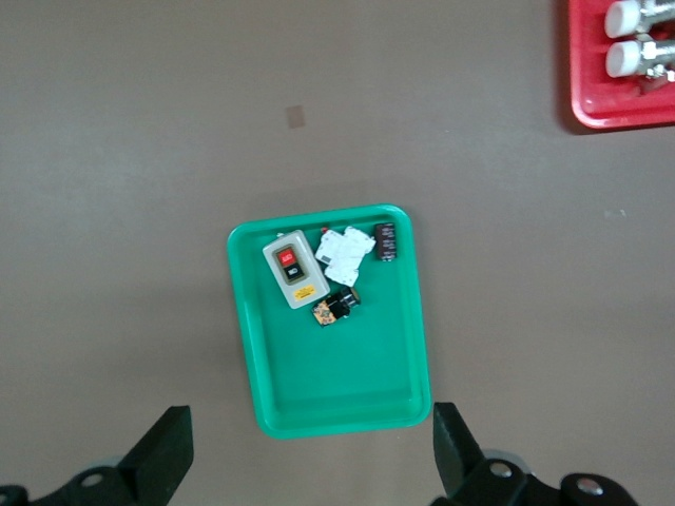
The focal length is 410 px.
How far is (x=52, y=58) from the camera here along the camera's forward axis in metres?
0.58

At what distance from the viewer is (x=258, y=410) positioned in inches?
24.12

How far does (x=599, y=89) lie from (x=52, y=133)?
0.78 metres

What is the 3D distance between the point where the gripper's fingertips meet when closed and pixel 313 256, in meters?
0.40

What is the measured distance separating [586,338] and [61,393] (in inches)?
32.48

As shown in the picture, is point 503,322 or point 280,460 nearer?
point 503,322

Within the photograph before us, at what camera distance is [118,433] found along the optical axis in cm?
66.1

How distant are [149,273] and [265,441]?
1.051 feet

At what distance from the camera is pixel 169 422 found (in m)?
0.13

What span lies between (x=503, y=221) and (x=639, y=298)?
0.23 metres

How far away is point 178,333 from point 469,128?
0.53m

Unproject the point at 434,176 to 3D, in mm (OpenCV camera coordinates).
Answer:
(132, -115, 579)

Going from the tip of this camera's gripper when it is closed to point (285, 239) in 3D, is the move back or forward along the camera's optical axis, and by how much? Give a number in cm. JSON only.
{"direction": "forward", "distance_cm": 39.1}

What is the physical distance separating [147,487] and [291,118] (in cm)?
53.0

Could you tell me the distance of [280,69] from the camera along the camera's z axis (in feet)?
1.86

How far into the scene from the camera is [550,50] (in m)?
0.55

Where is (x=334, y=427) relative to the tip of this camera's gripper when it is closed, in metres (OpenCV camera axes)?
(0.001, 0.193, 0.447)

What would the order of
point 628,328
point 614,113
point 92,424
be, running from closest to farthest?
point 614,113
point 628,328
point 92,424

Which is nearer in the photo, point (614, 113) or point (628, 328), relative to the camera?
point (614, 113)

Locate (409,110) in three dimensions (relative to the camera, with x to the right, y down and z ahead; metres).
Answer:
(0.096, -0.205, 0.567)

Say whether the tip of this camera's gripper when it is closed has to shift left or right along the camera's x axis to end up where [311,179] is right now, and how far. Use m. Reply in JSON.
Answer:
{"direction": "left", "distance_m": 0.032}

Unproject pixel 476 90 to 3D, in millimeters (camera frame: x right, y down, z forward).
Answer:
(186, -230, 559)

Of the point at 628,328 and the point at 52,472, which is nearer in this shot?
the point at 628,328

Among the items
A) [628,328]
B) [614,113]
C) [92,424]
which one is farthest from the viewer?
[92,424]

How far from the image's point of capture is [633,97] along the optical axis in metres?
0.55

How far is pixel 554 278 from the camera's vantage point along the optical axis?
591 millimetres

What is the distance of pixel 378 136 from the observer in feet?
1.89
